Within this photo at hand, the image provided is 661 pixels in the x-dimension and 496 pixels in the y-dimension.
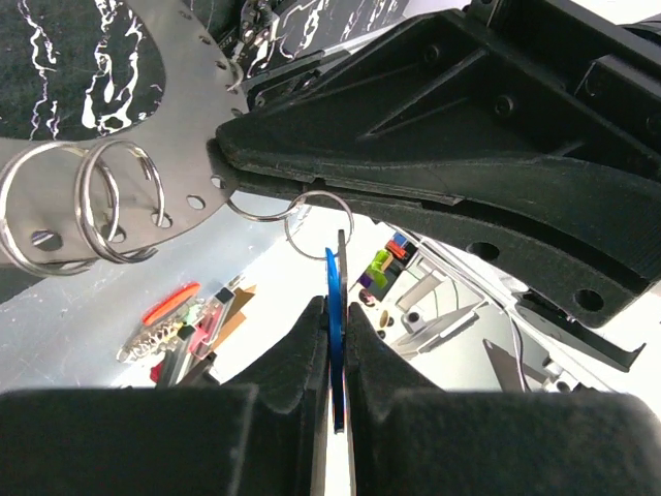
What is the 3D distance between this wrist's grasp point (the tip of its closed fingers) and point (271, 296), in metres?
2.64

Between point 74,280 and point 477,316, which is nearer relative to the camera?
point 74,280

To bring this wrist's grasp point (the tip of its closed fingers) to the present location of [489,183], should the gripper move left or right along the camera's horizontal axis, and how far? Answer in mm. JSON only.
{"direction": "right", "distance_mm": 39}

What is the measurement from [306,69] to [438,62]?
1.253 ft

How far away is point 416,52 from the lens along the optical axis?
139mm

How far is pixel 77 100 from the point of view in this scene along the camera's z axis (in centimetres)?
26.8

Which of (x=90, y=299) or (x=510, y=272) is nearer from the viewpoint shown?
(x=510, y=272)

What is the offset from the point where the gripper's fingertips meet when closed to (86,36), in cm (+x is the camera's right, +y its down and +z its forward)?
(-13.3, -13.3, 9.3)

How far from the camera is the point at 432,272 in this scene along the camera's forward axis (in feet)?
2.99

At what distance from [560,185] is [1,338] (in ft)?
1.39

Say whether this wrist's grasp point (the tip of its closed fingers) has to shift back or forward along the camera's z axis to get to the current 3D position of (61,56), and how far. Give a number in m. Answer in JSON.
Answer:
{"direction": "forward", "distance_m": 0.090}

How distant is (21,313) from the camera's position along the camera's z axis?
365 mm

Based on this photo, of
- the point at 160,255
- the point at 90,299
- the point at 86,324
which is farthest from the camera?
the point at 160,255

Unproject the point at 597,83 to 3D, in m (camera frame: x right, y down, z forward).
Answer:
(0.069, -0.043, 0.113)

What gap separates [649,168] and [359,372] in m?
0.09

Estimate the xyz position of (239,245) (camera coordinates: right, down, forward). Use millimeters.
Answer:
(-154, -4, 764)

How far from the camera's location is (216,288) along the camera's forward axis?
836mm

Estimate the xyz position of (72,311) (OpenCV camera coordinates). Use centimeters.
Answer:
(-24.8, 6.1, 43.4)

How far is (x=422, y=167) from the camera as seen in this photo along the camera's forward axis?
114 mm

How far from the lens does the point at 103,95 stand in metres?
0.28

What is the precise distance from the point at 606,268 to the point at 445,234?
45 mm

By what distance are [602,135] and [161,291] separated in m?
0.58

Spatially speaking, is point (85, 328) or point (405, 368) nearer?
point (405, 368)

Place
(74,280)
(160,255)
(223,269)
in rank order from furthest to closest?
(223,269) > (160,255) > (74,280)

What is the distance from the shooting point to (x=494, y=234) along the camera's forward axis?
127mm

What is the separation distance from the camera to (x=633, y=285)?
11.8 centimetres

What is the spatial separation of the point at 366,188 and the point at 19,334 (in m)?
0.39
